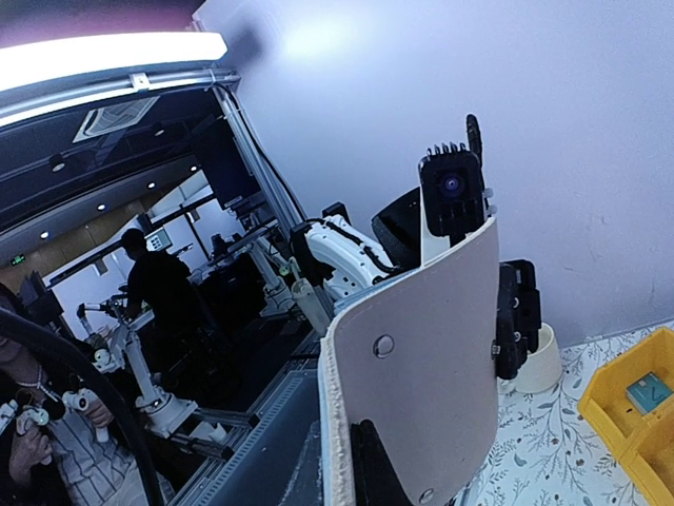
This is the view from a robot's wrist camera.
Between point (x=355, y=17) and point (x=562, y=426), the object deeper in the scene is point (x=355, y=17).
The segment joining point (x=150, y=190) and point (x=355, y=17) has a length of 473.9 centimetres.
Between point (x=562, y=426) and point (x=195, y=194), the distance is 453.0 centimetres.
From the lens, point (x=612, y=475) is about 29.9 centimetres away.
In the real scene, point (x=262, y=143) and point (x=531, y=364) are separated by 66.1 centimetres, point to point.
From the camera's viewpoint, the closer of point (x=262, y=143) and point (x=195, y=194) is point (x=262, y=143).
For point (x=150, y=190) versus point (x=531, y=364), the deeper object is point (x=150, y=190).
